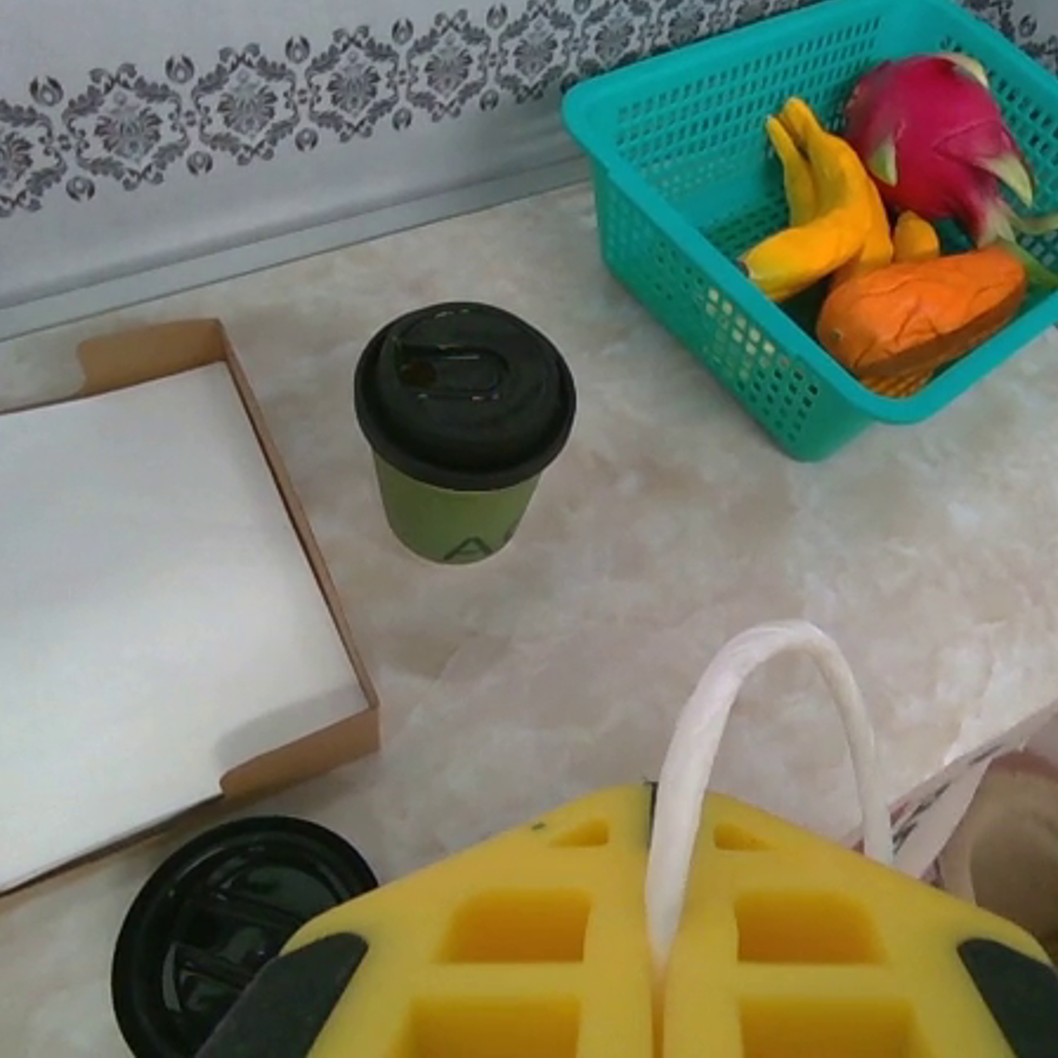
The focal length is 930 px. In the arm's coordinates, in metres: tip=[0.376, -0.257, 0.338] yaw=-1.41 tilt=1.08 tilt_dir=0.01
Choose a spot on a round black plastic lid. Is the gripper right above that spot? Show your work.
Round black plastic lid: at (223, 905)
Spot straight below the gripper: (438, 1052)
Gap right in the picture ≈ -0.085 m
Gap up in the picture ≈ 0.043 m
Picture right, in the arm's axes = (cos(yaw), sin(yaw)) = (cos(-1.41), sin(-1.41)) = (0.160, -0.987)
Picture up, in the arm's axes = (-sin(yaw), cos(yaw)) = (0.987, 0.160)
Move = gap right · picture right + gap up · picture up = -0.085 · (0.160, -0.987) + 0.043 · (0.987, 0.160) = (0.029, 0.091) m
Goal = tip + move = (0.376, -0.257) + (0.029, 0.091) = (0.405, -0.166) m
Distance to move = √(0.029² + 0.091²) = 0.096 m
Lined up (within 0.02 m)? 0.096 ≥ 0.02, so no
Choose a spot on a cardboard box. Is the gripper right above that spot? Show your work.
Cardboard box: at (128, 360)
Spot straight below the gripper: (438, 1052)
Gap right in the picture ≈ -0.180 m
Gap up in the picture ≈ 0.267 m
Picture right, in the arm's axes = (cos(yaw), sin(yaw)) = (cos(-1.41), sin(-1.41)) = (0.160, -0.987)
Picture up, in the arm's axes = (-sin(yaw), cos(yaw)) = (0.987, 0.160)
Move = gap right · picture right + gap up · picture up = -0.180 · (0.160, -0.987) + 0.267 · (0.987, 0.160) = (0.235, 0.220) m
Goal = tip + move = (0.376, -0.257) + (0.235, 0.220) = (0.611, -0.037) m
Distance to move = √(0.235² + 0.220²) = 0.322 m
Lined up (within 0.02 m)? 0.322 ≥ 0.02, so no
